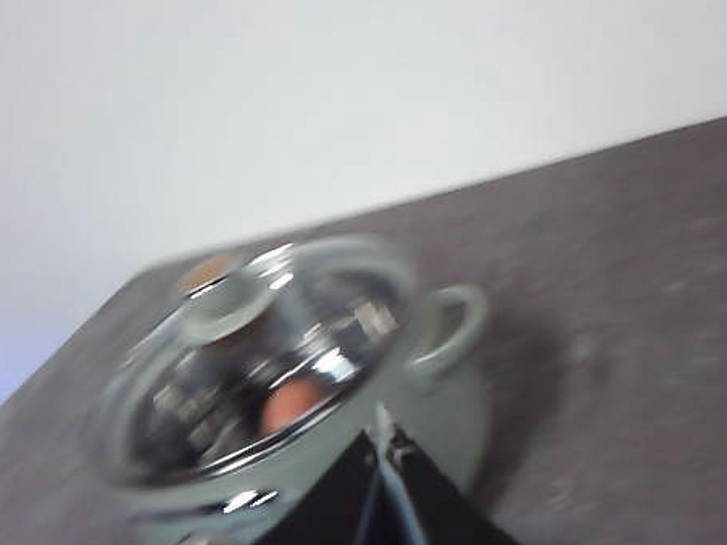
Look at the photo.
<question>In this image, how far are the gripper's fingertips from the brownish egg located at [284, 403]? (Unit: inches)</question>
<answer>About 14.5 in.</answer>
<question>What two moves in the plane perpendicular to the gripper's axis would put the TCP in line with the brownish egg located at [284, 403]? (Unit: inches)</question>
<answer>2.6 in left, 6.6 in down.</answer>
